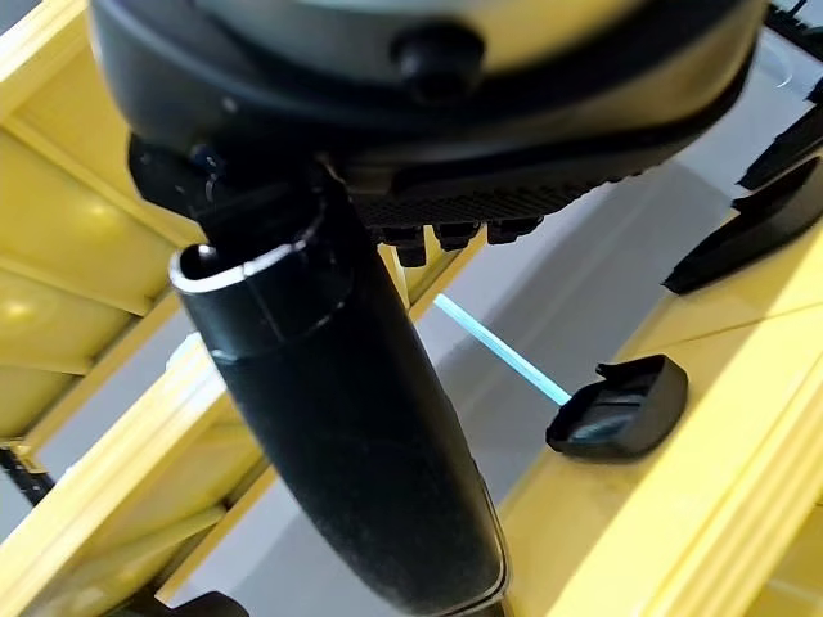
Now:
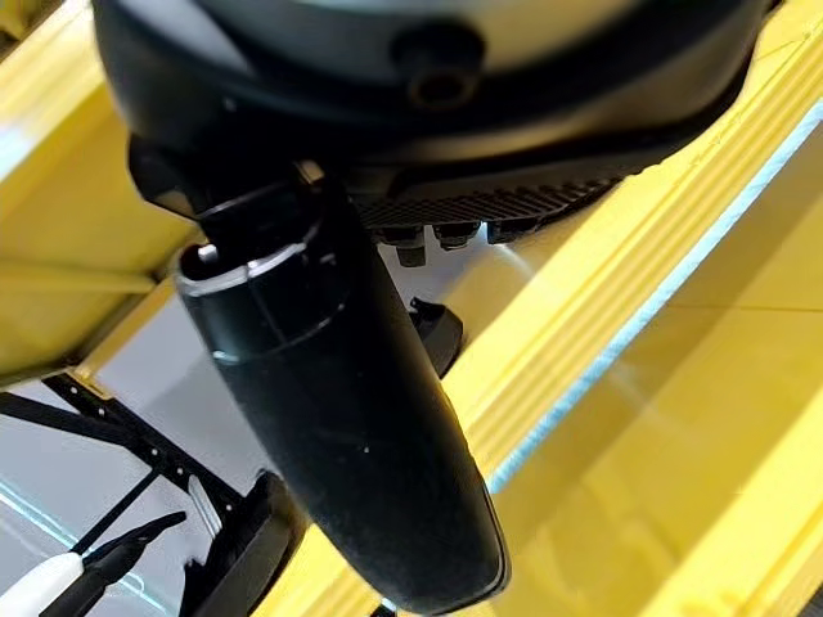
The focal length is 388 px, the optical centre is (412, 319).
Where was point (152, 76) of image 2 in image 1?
on the gripper
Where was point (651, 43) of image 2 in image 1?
on the gripper
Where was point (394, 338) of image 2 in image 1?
on the gripper
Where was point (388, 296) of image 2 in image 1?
on the gripper
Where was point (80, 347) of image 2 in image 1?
[156, 575]
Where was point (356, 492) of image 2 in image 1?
on the gripper
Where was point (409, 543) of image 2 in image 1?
on the gripper
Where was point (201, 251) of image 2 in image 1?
on the gripper
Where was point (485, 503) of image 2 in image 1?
on the gripper
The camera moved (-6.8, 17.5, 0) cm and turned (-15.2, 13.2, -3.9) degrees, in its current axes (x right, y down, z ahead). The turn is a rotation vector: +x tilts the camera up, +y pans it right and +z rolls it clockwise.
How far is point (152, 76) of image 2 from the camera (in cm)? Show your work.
Same point in image 1: it moves with the camera, so can't triangulate
Depth by eye ≈ 4.5 cm
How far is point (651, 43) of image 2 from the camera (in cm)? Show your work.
Same point in image 1: it moves with the camera, so can't triangulate
Depth by eye ≈ 4.2 cm
